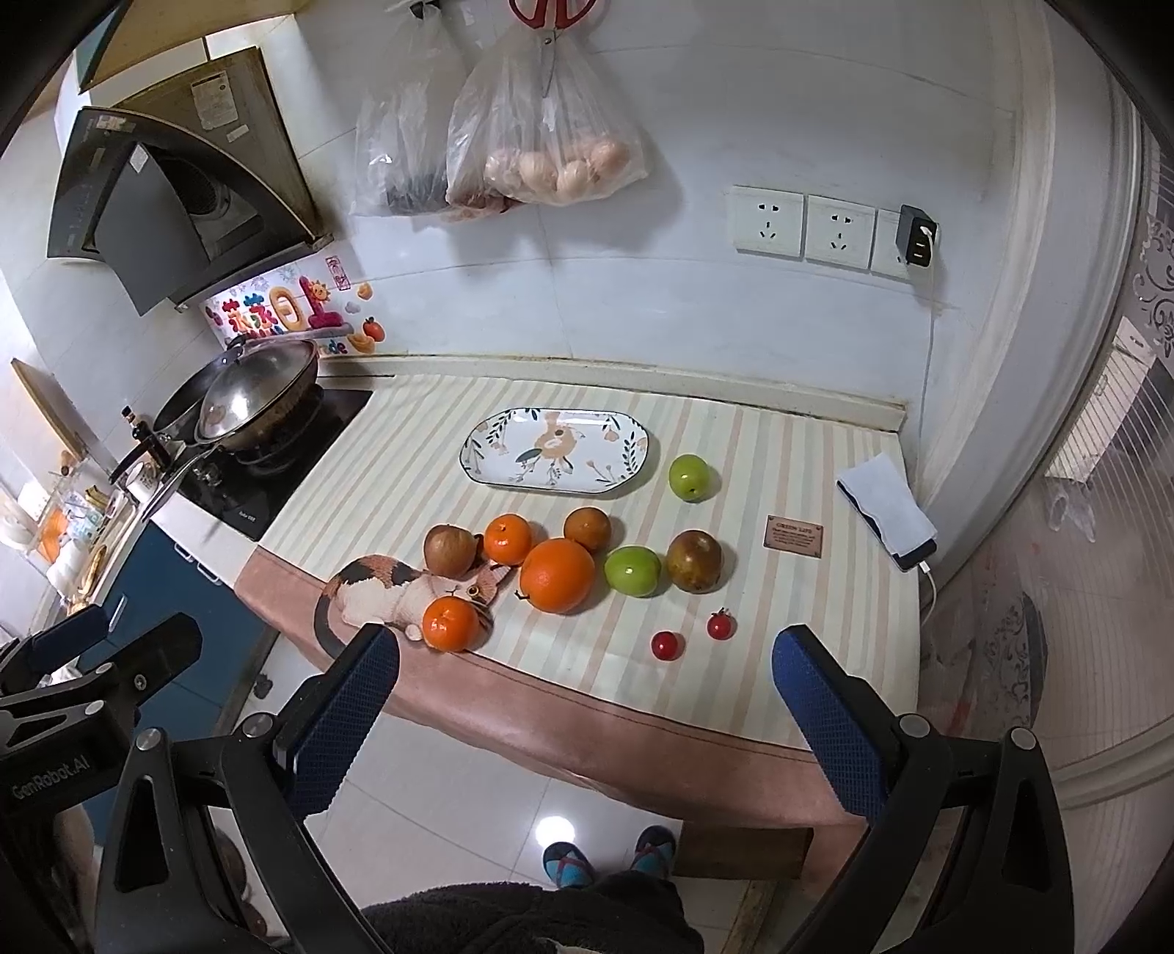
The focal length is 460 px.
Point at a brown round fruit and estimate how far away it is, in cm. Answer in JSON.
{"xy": [695, 555], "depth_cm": 46.1}
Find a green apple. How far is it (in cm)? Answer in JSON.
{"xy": [633, 568], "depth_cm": 47.2}
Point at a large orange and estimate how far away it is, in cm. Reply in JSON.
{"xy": [556, 577], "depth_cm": 46.2}
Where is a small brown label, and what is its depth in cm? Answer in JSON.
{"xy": [800, 538], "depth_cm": 50.8}
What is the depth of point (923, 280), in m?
0.403
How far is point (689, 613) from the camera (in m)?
0.475
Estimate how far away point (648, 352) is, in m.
0.676
